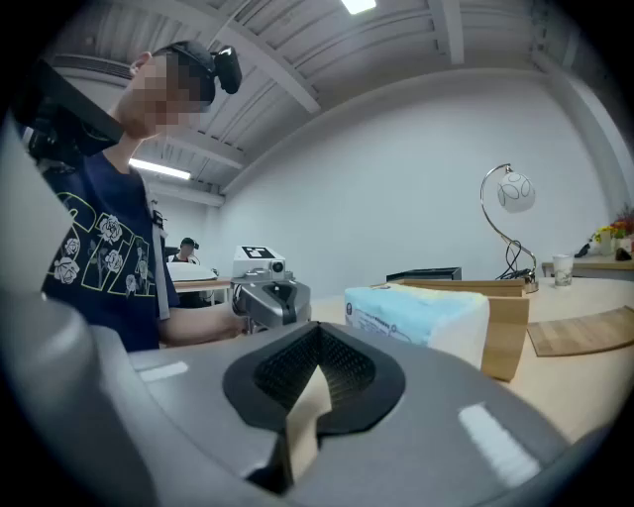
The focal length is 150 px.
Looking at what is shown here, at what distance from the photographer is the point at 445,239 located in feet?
2.697

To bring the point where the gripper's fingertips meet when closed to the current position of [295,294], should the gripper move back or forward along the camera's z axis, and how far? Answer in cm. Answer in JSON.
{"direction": "forward", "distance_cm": 6.9}

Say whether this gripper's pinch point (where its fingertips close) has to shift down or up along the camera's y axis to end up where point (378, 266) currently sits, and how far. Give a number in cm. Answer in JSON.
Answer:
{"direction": "down", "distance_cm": 6.6}

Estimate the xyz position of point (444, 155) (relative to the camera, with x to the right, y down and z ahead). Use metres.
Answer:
(0.914, -0.693, 0.788)

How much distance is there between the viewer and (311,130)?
1.426 m

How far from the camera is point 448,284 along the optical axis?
0.695 ft

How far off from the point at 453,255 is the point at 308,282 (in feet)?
3.882

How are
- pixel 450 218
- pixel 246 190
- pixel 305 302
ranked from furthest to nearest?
pixel 246 190
pixel 450 218
pixel 305 302

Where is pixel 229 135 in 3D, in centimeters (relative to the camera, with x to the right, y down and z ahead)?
(-126.9, -164.1, 161.5)

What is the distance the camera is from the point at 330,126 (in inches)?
51.14

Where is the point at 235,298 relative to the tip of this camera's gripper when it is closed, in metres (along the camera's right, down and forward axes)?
(-0.109, 0.014, 0.081)

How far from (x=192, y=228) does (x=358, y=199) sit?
2.993m

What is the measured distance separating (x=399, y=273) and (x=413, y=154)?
1.007m

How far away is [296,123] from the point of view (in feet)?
4.698

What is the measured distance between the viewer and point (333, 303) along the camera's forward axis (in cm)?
48.1

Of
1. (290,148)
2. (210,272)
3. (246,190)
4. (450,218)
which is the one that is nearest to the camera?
(450,218)

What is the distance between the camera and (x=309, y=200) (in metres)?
1.408

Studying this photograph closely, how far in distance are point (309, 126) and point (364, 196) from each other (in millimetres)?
1107

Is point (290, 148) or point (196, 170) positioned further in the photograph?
point (196, 170)

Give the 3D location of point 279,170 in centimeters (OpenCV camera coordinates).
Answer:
(-47.4, -97.2, 165.7)

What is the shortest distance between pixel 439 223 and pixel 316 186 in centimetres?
107.9

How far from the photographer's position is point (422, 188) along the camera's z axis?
895 millimetres

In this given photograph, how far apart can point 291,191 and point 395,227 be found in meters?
1.104

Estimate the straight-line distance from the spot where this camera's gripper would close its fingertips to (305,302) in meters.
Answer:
0.053

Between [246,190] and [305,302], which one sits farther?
[246,190]

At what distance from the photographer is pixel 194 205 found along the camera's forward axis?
238.7 cm

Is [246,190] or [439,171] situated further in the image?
[246,190]
